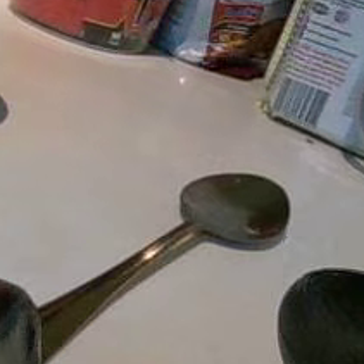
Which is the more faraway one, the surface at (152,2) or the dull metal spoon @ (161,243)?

The surface at (152,2).

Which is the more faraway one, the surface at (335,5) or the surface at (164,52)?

The surface at (164,52).

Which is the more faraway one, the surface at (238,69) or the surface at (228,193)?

The surface at (238,69).

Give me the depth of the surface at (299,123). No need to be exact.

466 mm.

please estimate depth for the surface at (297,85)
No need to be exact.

460 mm.

